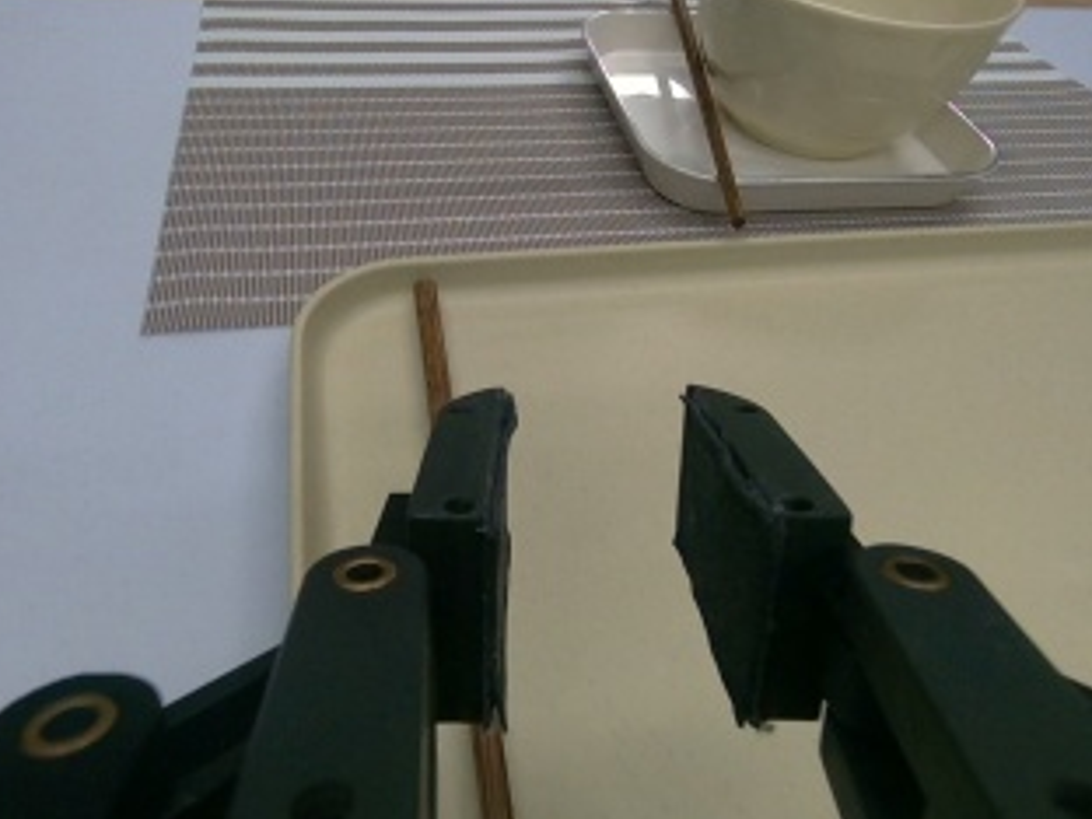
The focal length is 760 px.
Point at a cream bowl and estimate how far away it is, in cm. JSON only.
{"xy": [841, 64], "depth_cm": 26.6}
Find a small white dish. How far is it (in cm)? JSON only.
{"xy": [911, 173], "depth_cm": 31.5}
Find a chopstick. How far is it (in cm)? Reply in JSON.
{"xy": [488, 754], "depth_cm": 14.9}
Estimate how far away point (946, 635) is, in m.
0.061
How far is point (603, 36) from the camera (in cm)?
36.5
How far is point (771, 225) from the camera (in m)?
0.287
